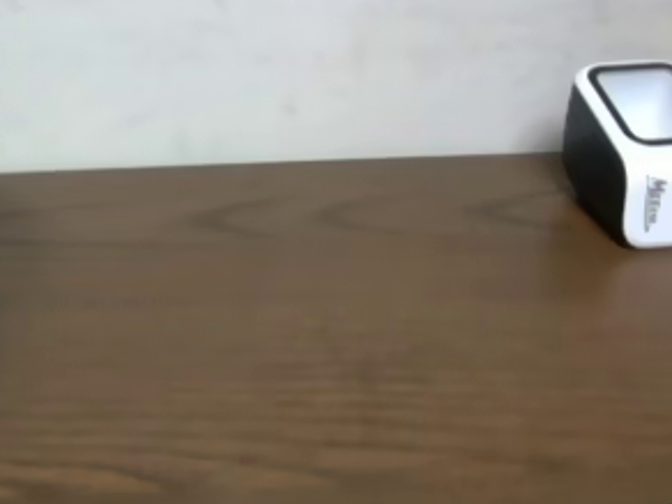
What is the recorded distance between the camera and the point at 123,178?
1.903ft

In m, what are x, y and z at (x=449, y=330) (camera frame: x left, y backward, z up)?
(-0.061, -0.413, -0.043)

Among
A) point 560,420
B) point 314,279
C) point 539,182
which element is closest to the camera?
point 560,420

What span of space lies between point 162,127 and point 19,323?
0.229 m

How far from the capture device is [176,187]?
0.568 m

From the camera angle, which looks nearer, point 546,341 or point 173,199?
point 546,341

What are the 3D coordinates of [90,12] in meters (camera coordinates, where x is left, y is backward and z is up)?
(0.180, -0.542, 0.175)

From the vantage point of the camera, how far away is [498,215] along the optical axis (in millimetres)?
531

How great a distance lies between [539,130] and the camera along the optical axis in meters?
0.624

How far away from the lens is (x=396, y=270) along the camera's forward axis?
1.533ft

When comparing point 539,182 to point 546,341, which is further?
point 539,182

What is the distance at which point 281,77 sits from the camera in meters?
0.580

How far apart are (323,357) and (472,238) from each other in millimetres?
163

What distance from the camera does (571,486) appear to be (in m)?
0.318

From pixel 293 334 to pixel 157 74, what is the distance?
0.267 metres

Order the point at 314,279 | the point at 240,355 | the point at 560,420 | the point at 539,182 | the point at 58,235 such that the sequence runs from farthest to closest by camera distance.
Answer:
the point at 539,182 → the point at 58,235 → the point at 314,279 → the point at 240,355 → the point at 560,420

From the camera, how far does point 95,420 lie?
13.63 inches

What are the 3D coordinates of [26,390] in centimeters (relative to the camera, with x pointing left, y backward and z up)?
(15.6, -36.3, -6.9)

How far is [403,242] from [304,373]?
14.9 centimetres

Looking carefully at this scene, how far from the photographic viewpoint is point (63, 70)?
55.9cm

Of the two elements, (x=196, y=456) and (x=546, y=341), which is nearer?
(x=196, y=456)

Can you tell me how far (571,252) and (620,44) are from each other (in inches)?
7.95

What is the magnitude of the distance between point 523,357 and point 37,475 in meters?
0.244
